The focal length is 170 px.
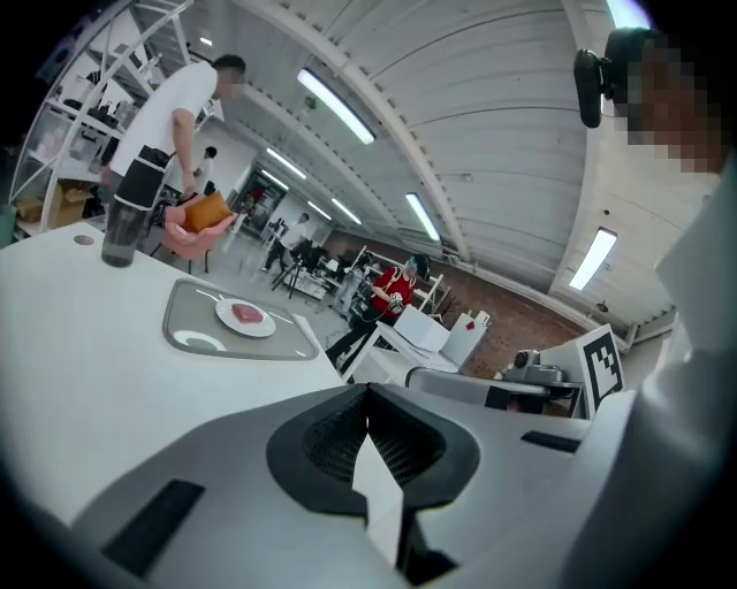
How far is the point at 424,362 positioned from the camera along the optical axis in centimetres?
110.6

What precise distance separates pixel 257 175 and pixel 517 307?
23.795ft

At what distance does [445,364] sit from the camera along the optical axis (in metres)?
1.423

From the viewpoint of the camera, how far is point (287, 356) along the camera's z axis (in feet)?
1.229

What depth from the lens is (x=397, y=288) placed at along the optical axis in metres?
1.663

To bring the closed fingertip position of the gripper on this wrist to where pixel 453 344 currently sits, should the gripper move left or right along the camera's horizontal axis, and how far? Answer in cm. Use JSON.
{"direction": "right", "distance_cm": 152.0}

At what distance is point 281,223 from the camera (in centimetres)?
479.1

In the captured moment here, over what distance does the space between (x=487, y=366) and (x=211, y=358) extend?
3846mm

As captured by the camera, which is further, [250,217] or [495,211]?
[250,217]

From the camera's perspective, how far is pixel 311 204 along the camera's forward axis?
493.4cm

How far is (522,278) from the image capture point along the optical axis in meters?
3.012

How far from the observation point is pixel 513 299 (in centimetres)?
294.0

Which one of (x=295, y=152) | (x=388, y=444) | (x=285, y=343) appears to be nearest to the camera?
(x=388, y=444)

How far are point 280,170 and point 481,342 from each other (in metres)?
6.611

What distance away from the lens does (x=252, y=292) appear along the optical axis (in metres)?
2.276

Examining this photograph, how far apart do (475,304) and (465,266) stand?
855mm

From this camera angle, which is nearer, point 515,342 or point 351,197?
point 515,342

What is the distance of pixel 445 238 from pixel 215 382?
14.397 feet

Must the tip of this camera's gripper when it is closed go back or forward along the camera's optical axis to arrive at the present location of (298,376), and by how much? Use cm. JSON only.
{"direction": "forward", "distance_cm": 23.2}

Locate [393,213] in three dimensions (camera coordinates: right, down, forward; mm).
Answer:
(680, -2136, 4258)

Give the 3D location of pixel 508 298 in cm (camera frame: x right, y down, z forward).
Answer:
(288.8, 6.1, 300.7)

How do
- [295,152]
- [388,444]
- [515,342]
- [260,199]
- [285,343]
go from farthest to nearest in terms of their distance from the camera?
1. [260,199]
2. [295,152]
3. [515,342]
4. [285,343]
5. [388,444]

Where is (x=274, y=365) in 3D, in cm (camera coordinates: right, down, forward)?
(-19.3, 14.6, 32.7)

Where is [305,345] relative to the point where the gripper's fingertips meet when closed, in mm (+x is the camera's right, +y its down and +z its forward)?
(-180, 88, 357)

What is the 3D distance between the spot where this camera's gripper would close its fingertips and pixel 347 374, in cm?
152.4

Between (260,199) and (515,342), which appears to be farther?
(260,199)

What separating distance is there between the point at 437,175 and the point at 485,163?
30.95 inches
